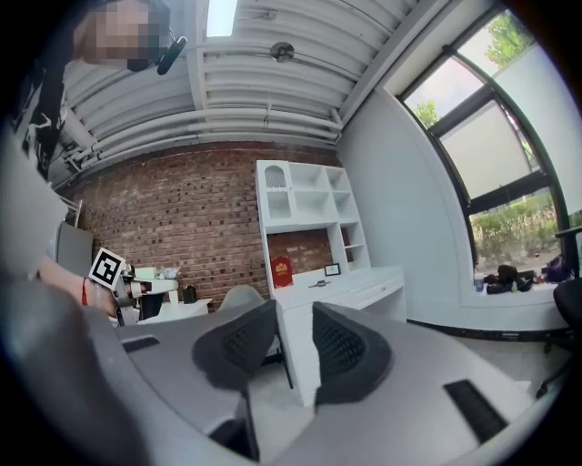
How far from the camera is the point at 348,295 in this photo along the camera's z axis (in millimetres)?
734

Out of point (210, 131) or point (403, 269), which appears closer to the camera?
point (403, 269)

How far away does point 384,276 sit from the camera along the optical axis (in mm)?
851

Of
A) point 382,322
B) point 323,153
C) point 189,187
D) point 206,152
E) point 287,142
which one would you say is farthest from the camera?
point 323,153

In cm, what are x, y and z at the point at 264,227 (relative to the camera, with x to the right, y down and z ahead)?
(-22.7, -4.2, 104.8)

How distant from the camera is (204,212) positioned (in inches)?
47.87

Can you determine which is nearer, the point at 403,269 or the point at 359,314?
the point at 359,314

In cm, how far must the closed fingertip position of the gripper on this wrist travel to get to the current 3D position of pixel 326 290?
80.7

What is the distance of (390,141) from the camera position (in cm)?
109.5

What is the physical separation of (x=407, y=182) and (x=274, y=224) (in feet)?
4.274

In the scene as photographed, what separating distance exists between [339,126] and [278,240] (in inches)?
67.07

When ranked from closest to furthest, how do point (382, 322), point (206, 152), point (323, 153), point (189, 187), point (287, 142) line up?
point (382, 322) < point (189, 187) < point (206, 152) < point (287, 142) < point (323, 153)

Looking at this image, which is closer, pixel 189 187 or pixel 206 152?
pixel 189 187

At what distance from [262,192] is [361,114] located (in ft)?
5.528

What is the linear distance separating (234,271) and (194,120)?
6.007 ft

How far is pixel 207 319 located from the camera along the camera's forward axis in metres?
0.062

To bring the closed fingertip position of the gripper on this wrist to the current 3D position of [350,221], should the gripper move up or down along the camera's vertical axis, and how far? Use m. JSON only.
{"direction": "up", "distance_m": 0.172}

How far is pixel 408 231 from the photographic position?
1.073 metres

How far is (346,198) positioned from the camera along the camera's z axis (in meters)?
1.495

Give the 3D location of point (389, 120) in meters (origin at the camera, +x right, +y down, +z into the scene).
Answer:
(1.032, -1.210, 1.028)

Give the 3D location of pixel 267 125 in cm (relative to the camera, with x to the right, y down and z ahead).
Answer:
(-30.3, -128.4, 135.7)

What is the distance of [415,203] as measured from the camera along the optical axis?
990mm

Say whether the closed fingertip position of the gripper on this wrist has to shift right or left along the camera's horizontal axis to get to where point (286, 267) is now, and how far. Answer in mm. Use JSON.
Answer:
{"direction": "left", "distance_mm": 51}

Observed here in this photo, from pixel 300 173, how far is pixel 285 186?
37.2 cm

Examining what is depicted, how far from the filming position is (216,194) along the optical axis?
1.294 m

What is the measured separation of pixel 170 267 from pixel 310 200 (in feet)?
5.154

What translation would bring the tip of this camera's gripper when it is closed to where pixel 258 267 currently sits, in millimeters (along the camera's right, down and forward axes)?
(-324, 270, 1157)
